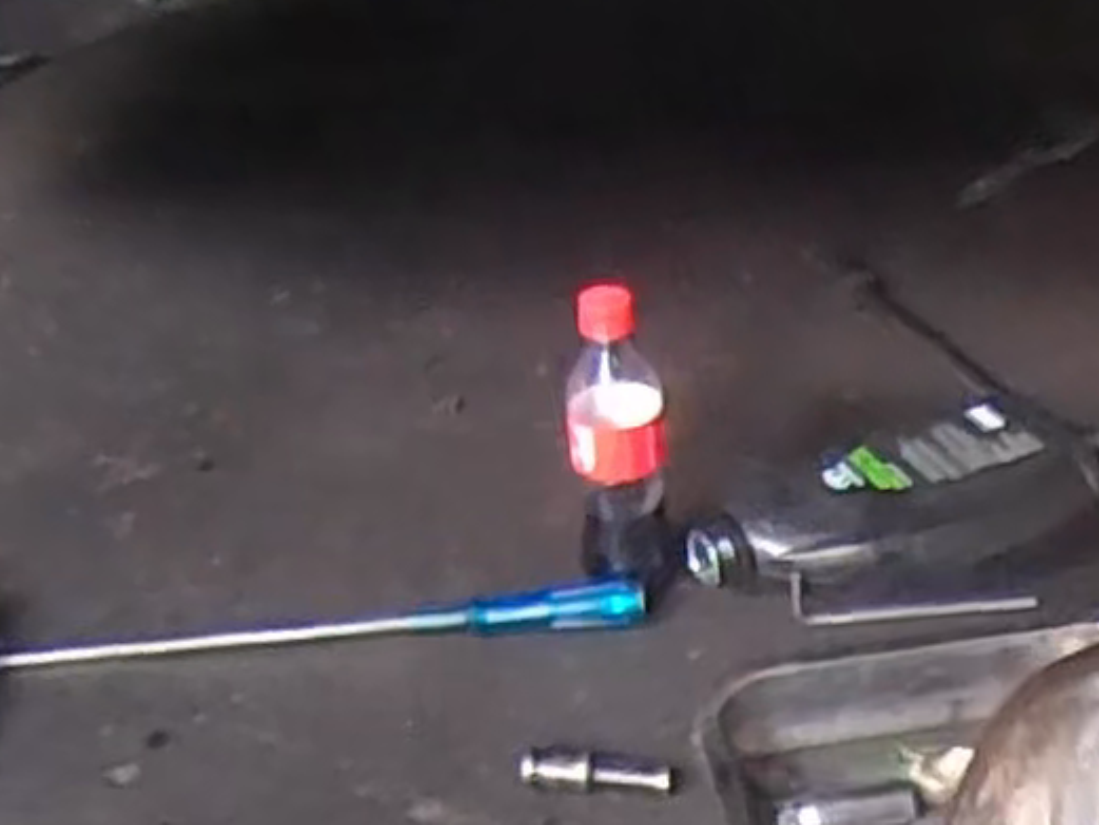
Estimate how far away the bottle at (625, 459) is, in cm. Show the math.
Edges: (608, 280), (623, 578)
Real size ≈ 17.4 cm
Apparent size = √((623 - 608)² + (578 - 280)²) = 298 px
Focal length ≈ 1600 px
Distance = focal length × real size / apparent size = 1600 × 17.4 / 298 = 93.4 cm
